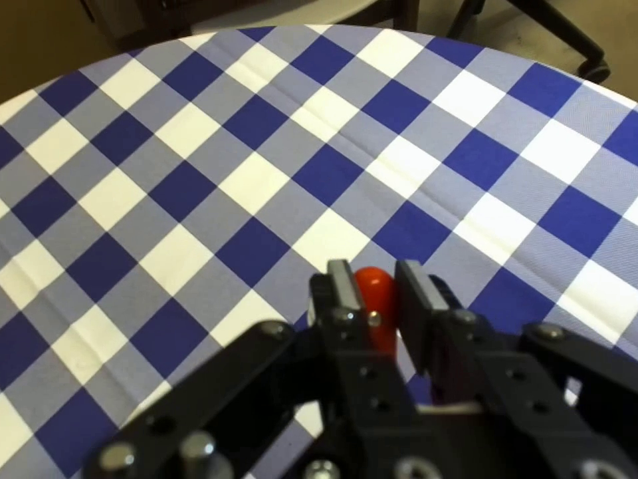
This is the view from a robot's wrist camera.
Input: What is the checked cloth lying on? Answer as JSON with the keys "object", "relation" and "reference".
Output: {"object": "checked cloth", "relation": "on", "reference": "table"}
Input: What distance is there between the spot seen at [381, 326] and the surface at [23, 163] in mm?
Output: 421
Input: How much distance separates the camera from the surface at [23, 163] in mm?
Output: 423
Input: how far away is the spot seen at [381, 326] from the camera in this shot
(Unit: mm)
Output: 125
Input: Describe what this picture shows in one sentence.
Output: A black gripper holds a rounded red object over a table covered with a blue and white checked cloth, with parts of chairs visible behind it.
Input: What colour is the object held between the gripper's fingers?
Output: The object held between the gripper's fingers is red.
Input: Let me know the depth of the surface at [343, 312]. (Unit: mm)
Output: 131
